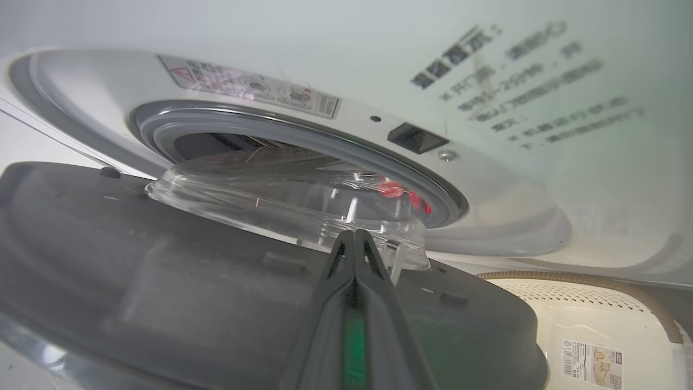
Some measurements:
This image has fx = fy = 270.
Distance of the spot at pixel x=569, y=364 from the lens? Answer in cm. Measured from the camera, the spot at pixel x=569, y=364 is 40.8 cm away.
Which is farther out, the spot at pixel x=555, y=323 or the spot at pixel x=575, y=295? Between the spot at pixel x=555, y=323 and the spot at pixel x=575, y=295, the greater distance from the camera belongs to the spot at pixel x=555, y=323.
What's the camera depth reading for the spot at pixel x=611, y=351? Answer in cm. The camera sees the spot at pixel x=611, y=351 at a depth of 36.5 cm.
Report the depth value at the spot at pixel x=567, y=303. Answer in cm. The camera is separated from the spot at pixel x=567, y=303 by 40.4 cm.
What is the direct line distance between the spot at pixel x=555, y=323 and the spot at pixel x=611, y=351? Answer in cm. distance from the spot at pixel x=555, y=323 to the spot at pixel x=611, y=351 is roughly 7.8 cm
